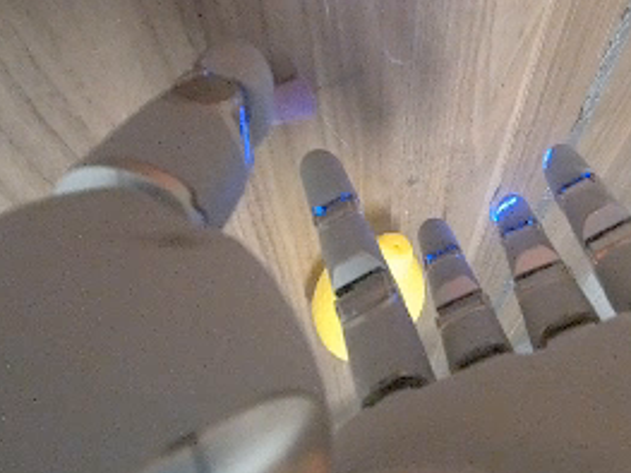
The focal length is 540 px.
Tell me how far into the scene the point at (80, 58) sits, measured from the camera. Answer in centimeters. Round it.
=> 16cm
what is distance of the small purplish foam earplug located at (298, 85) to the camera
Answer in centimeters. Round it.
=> 20cm
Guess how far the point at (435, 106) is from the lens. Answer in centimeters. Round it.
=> 25cm
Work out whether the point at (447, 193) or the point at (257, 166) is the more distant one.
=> The point at (447, 193)
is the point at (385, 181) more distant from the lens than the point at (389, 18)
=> Yes
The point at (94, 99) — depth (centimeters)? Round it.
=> 17cm
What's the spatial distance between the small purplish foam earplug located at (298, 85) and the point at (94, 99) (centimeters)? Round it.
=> 6cm
